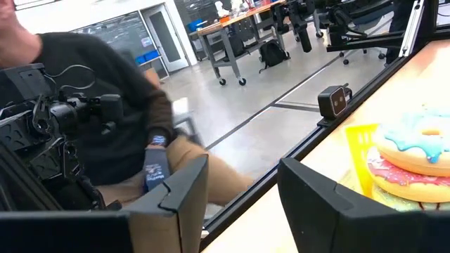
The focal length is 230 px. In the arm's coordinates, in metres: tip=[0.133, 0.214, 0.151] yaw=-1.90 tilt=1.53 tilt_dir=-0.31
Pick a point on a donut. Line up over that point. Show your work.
Donut: pixel (411, 140)
Where the gripper would land: below the image
Error right in the image: about 0.131 m
Error up in the image: about 0.081 m
Image right, in the arm's axes = (cos(yaw), sin(yaw)) = (cos(-1.90), sin(-1.90)) = (-0.323, -0.946)
Image up, in the arm's axes = (-sin(yaw), cos(yaw)) = (0.946, -0.323)
Move = error right * image right + error up * image up = 0.131 * (-0.323, -0.946) + 0.081 * (0.946, -0.323) = (0.034, -0.150) m
Target = tip + move = (0.133, 0.214) + (0.034, -0.150) = (0.167, 0.064) m
Length of the move = sqrt(0.034^2 + (-0.150)^2) = 0.154 m
Lined up before the move (within 0.02 m)? 0.154 >= 0.02, so no
